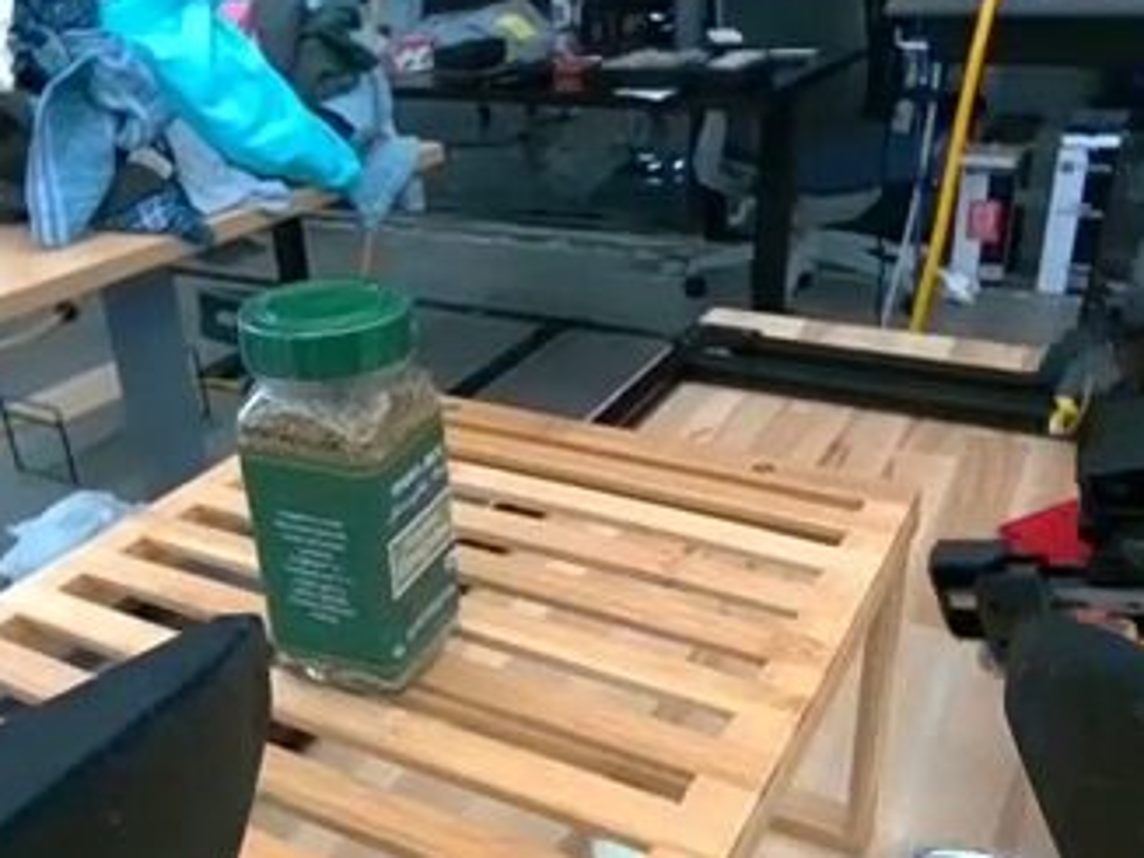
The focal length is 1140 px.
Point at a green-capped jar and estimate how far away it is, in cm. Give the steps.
Position in the image: (348, 478)
Edge pixels: (326, 283), (366, 691)
Size in the image = sqrt((366 - 326)^2 + (691 - 283)^2) = 410 px
Actual size ≈ 11.1 cm
Distance = focal length * actual size / size in the image = 1140 * 11.1 / 410 = 30.9 cm
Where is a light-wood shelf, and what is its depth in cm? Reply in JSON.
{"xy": [589, 681], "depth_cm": 32.6}
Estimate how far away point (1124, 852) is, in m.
0.088
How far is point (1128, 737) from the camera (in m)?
0.087
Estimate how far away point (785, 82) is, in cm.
202.8
